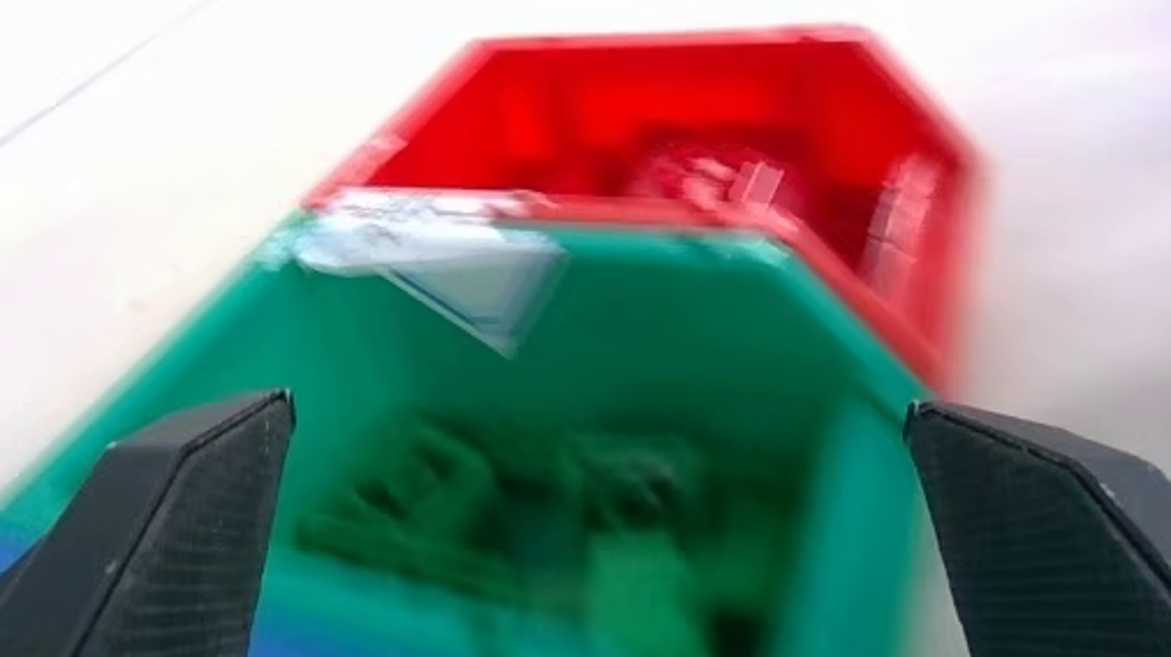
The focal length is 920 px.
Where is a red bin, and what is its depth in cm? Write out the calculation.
Location: (792, 135)
Endpoints: (439, 78), (969, 229)
Size in pixels = √((969 - 439)² + (229 - 78)²) = 551 px
Real size ≈ 18.1 cm
Distance = focal length × real size / size in pixels = 920 × 18.1 / 551 = 30.2 cm
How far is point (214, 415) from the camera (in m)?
0.09
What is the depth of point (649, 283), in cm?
21.1
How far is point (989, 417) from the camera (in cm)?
9.4
